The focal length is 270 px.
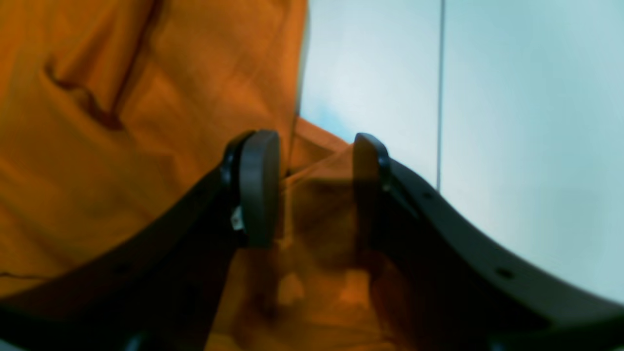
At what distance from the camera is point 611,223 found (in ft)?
0.406

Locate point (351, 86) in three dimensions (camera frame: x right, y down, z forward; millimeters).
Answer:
(18, -42, 127)

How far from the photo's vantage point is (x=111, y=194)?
128 mm

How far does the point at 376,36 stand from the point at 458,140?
6.2 cm

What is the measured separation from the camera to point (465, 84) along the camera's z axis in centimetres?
12.3

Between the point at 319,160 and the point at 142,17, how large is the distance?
0.344 feet

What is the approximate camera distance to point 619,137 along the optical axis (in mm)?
120

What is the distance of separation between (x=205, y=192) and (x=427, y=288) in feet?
0.226

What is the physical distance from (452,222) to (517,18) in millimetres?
113

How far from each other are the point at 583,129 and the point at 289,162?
0.136m

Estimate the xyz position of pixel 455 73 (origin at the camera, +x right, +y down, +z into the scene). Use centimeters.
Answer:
(6.6, -4.7, 12.3)

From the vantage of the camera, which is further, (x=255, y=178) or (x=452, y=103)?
(x=452, y=103)

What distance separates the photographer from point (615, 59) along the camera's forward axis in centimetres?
11.7

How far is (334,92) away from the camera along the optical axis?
0.418ft

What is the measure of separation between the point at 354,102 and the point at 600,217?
0.129 m

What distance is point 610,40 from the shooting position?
0.382 feet

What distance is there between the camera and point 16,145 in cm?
13.1

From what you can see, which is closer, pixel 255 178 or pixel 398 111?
pixel 255 178

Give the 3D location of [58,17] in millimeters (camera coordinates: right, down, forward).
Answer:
(-131, -82, 135)

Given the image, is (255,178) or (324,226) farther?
(324,226)

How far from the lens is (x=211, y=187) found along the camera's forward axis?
0.084 m
